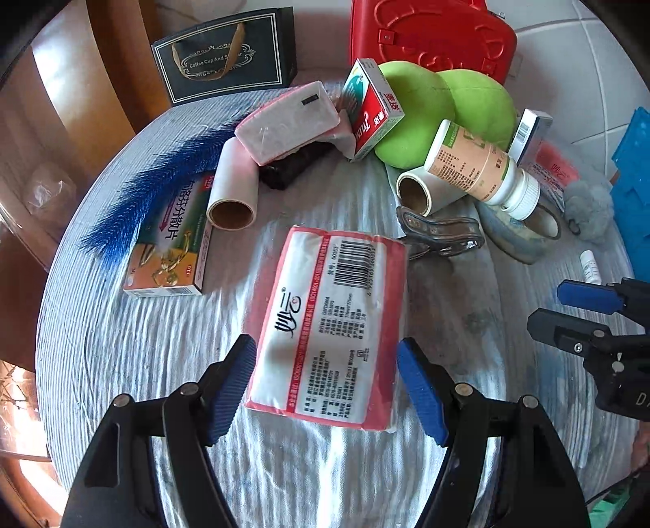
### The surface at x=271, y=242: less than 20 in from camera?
yes

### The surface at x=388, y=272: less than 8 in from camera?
yes

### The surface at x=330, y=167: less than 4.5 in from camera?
no

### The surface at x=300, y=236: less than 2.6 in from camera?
no

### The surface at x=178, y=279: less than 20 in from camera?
yes

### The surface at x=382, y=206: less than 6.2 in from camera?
no

